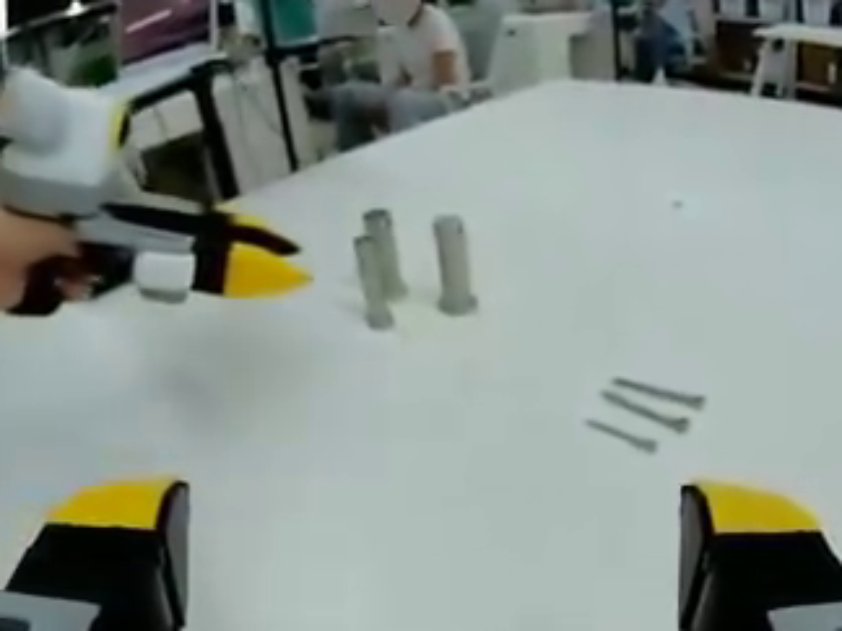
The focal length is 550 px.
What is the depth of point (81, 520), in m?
0.11
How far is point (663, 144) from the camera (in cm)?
66.1
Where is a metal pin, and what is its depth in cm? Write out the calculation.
Location: (450, 229)
Endpoints: (452, 215), (459, 314)
Size in pixels = sqrt((459 - 452)**2 + (314 - 215)**2) = 99 px
Real size ~ 6.8 cm
Depth = focal length * real size / size in pixels = 550 * 6.8 / 99 = 37.8 cm
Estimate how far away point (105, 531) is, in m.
0.11
